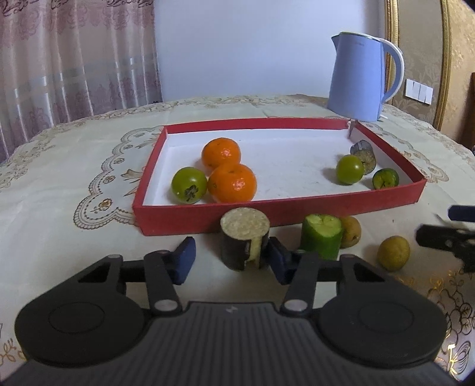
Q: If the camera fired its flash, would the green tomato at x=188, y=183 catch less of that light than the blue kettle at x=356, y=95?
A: no
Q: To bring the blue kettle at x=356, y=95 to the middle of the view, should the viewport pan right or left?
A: right
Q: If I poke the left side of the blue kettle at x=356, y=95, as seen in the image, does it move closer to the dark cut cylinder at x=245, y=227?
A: no
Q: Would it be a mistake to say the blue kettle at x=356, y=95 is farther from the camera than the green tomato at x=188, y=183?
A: no
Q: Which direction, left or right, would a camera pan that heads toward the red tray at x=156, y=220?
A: left
